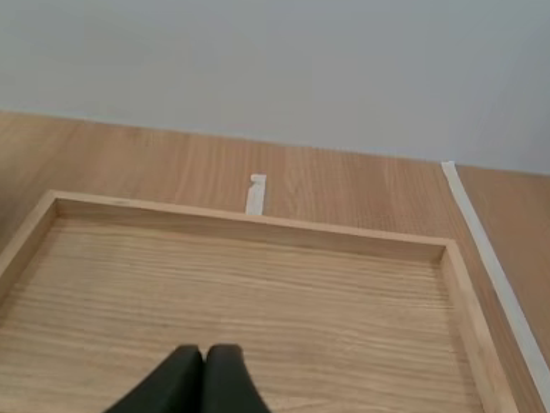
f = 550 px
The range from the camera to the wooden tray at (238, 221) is 342 mm.
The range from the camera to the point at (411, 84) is 450 mm.
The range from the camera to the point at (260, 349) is 276 mm.
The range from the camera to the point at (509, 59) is 434 mm.
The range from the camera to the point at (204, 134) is 482 mm.
